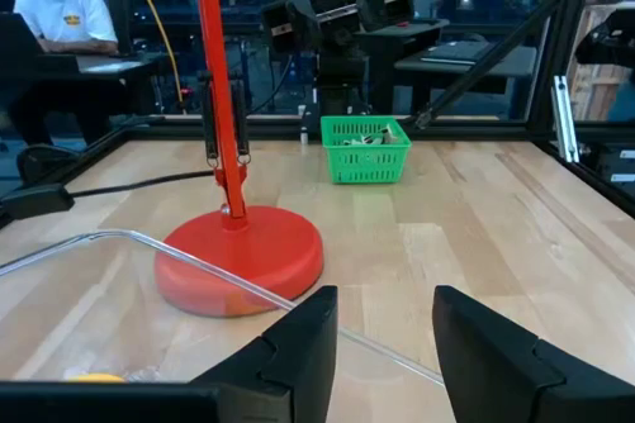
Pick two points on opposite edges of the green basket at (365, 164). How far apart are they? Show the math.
True size ≈ 10.7 cm
Opposite edges: (327, 150), (409, 147)
Size in pixels = √((409 − 327)² + (150 − 147)²) = 82 px
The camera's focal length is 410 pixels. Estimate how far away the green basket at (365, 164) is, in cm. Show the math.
Depth = focal length × true size ÷ size in pixels = 410 × 10.7 ÷ 82 = 53.5 cm
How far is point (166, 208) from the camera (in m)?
0.498
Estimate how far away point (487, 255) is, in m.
0.415
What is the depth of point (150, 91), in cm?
229.7
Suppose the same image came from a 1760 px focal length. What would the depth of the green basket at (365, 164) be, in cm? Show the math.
Depth = focal length × true size ÷ size in pixels = 1760 × 10.7 ÷ 82 = 229.7 cm
